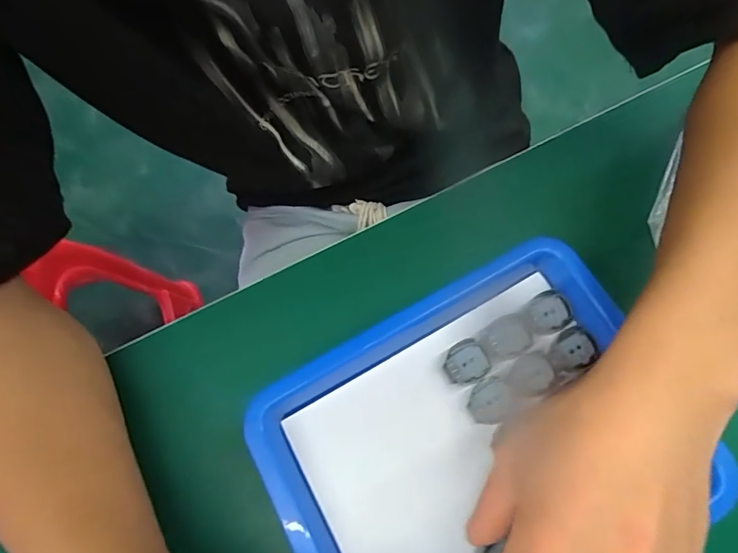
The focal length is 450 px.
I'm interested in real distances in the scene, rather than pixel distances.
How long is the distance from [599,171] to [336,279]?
21.7cm

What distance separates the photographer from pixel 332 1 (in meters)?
0.253

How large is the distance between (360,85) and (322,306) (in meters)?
0.159

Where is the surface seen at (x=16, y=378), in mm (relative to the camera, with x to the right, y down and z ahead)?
(-170, 49, 237)

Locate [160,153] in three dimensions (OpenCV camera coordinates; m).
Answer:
(-0.519, -0.310, 1.193)

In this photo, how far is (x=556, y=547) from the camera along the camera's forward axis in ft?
0.499

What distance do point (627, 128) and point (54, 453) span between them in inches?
15.52

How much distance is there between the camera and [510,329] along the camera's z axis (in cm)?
27.0

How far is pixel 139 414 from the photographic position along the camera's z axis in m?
0.275

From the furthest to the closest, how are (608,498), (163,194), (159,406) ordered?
(163,194) → (159,406) → (608,498)

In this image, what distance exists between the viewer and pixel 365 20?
26.5 cm

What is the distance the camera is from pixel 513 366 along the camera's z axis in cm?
26.3

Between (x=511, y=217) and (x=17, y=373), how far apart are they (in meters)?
0.323

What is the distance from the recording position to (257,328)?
0.325 meters

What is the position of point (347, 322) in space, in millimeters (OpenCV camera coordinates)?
(-16, 35, 350)

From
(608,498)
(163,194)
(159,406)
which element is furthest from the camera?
(163,194)

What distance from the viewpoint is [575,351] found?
26.3cm

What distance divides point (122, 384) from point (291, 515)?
0.128 m

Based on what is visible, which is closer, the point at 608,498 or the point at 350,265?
the point at 608,498

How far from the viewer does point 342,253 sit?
1.172 ft

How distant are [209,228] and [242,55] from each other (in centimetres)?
93.2

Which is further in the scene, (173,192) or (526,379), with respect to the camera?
(173,192)
